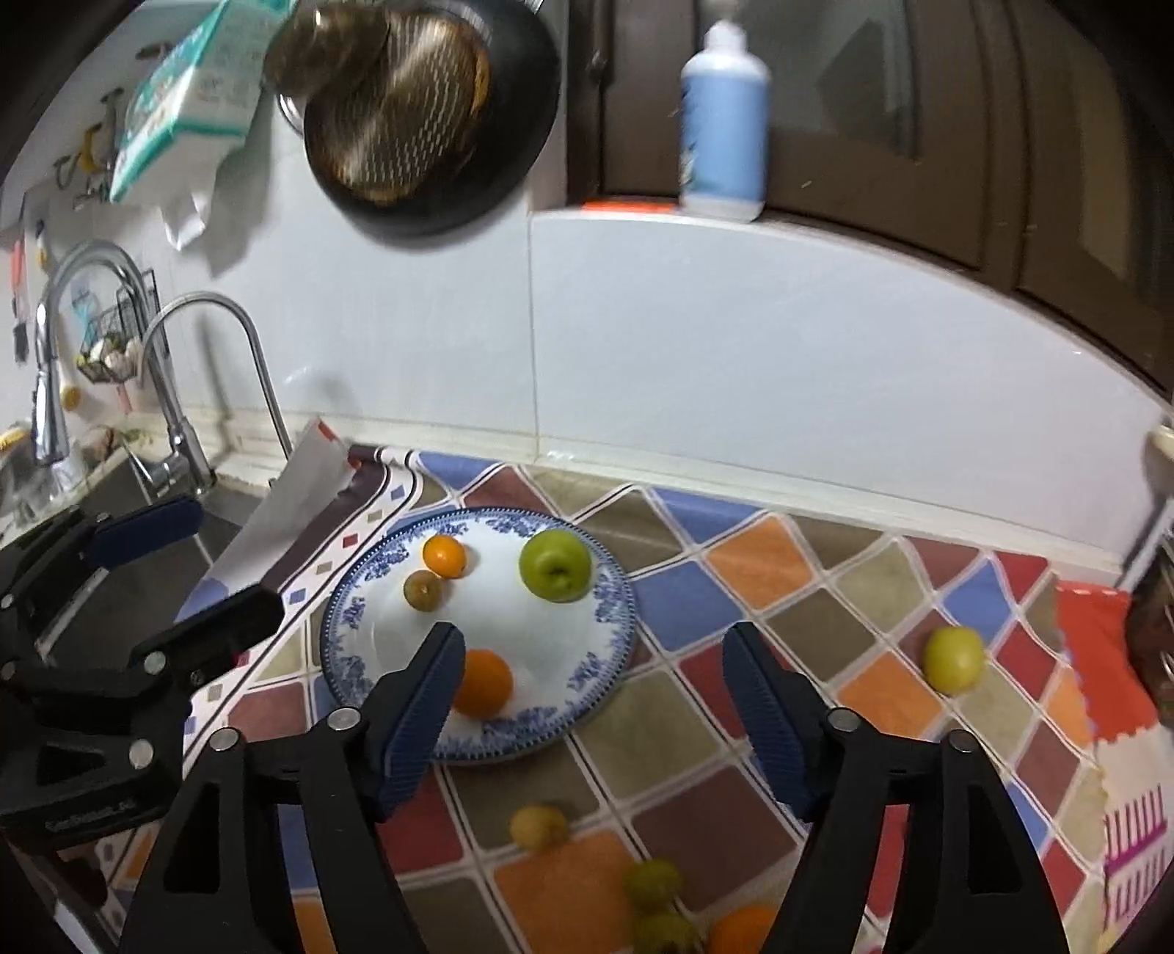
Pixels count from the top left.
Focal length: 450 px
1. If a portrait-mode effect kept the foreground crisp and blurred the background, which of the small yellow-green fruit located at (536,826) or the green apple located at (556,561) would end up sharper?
the small yellow-green fruit
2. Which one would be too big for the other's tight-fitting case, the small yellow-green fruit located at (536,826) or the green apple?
the green apple
